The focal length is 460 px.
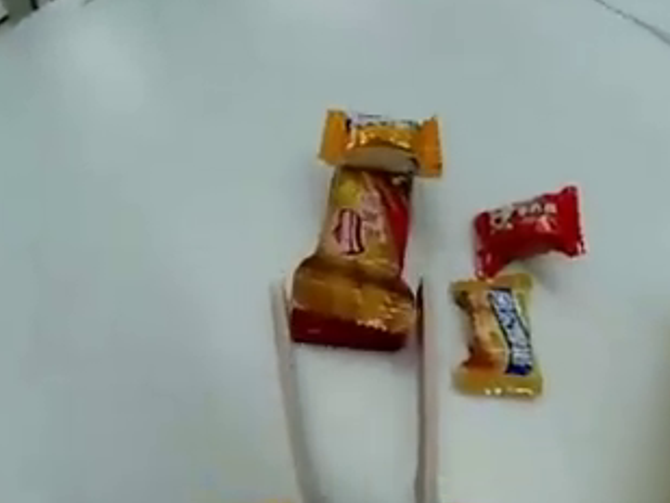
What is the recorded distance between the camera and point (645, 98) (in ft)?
0.774

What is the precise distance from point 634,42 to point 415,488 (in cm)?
36.6

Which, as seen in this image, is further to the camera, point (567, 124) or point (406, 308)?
point (567, 124)

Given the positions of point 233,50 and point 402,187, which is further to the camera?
point 233,50

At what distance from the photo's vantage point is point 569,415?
0.434ft

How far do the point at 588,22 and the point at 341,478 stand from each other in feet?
1.265

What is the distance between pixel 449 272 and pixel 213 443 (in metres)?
0.111

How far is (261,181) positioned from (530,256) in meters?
0.136

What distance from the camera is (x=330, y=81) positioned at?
28.4 cm

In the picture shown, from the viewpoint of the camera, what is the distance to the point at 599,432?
0.126 m

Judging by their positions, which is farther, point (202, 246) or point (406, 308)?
point (202, 246)

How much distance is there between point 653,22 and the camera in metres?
0.314

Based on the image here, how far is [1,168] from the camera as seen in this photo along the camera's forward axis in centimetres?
32.3

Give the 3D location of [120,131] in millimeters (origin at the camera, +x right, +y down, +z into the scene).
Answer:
(-155, -89, 299)

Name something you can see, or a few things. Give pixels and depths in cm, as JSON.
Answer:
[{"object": "red packet", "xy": [530, 228], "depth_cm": 15.8}, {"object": "table", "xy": [61, 302], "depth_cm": 20.5}, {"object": "small orange packet", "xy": [380, 142], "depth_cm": 16.1}, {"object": "red-and-orange snack packet", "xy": [361, 265], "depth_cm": 14.8}, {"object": "yellow-and-blue packet", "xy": [499, 334], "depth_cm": 14.9}]

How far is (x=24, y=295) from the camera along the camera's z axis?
0.214 metres

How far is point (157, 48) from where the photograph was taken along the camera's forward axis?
39.0 centimetres

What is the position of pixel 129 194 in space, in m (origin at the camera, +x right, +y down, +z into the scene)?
(-0.120, -0.035, 0.247)
